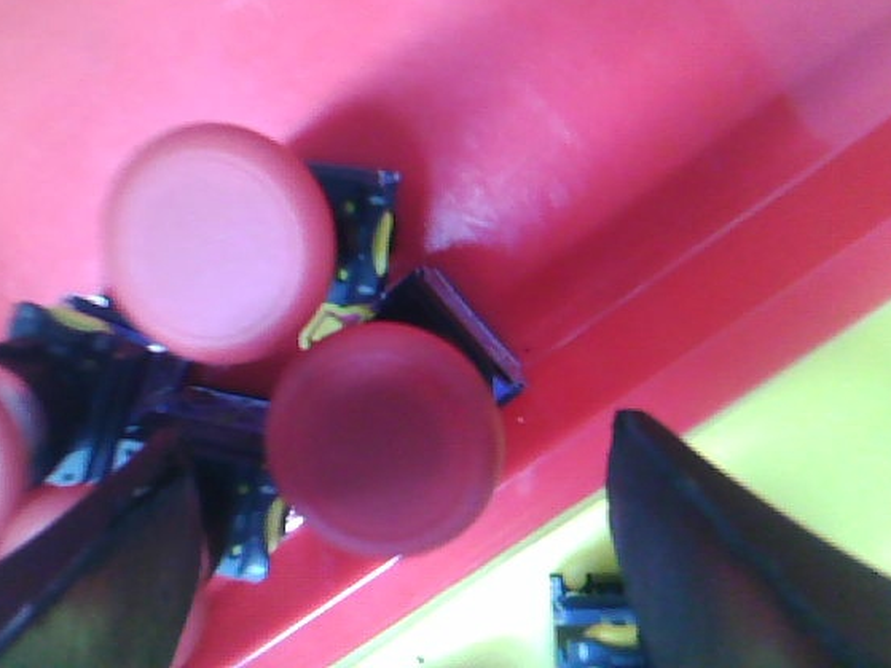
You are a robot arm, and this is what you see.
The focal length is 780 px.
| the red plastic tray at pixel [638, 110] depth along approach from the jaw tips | 8.7 cm |
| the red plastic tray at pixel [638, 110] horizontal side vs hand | right |
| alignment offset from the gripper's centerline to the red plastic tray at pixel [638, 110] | right: 5.3 cm; up: 4.0 cm |
